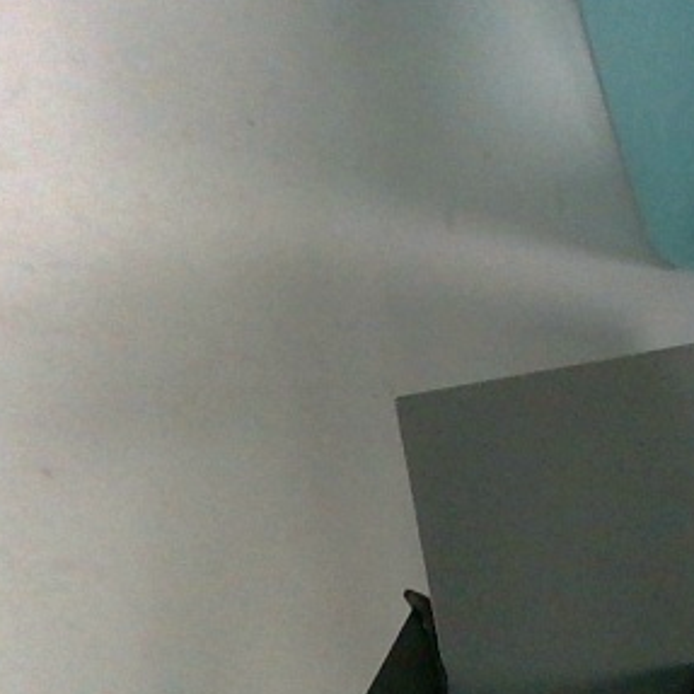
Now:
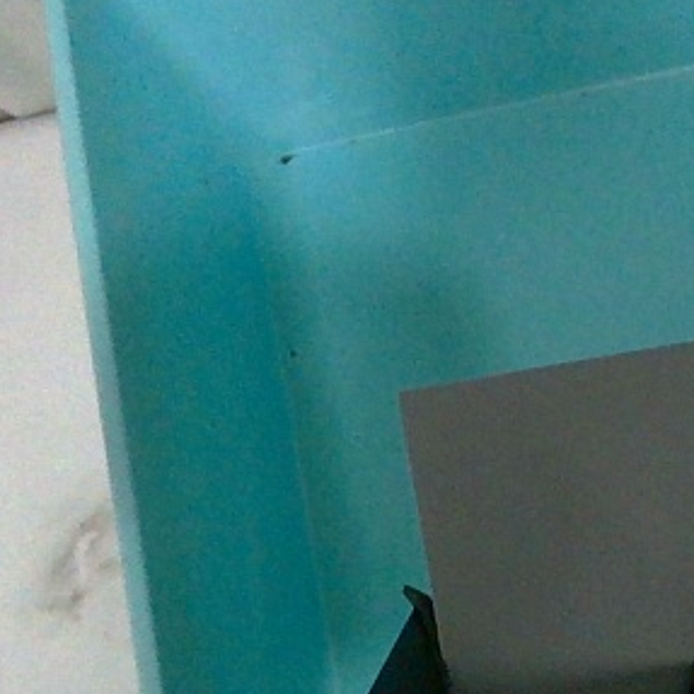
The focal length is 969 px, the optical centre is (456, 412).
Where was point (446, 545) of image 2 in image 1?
moved
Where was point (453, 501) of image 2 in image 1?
moved
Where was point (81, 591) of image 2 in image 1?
out of view
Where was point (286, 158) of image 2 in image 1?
out of view
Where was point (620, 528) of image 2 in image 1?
moved
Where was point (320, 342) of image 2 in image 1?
out of view
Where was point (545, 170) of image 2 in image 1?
out of view
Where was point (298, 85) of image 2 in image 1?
out of view
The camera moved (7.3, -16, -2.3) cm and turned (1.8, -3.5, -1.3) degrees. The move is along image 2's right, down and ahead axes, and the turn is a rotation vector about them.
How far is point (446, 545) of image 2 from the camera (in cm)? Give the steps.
Match in image 1: it moved, so can't triangulate
Depth by eye ≈ 8.7 cm
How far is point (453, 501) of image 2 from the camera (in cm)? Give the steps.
Match in image 1: it moved, so can't triangulate
Depth by eye ≈ 8.7 cm
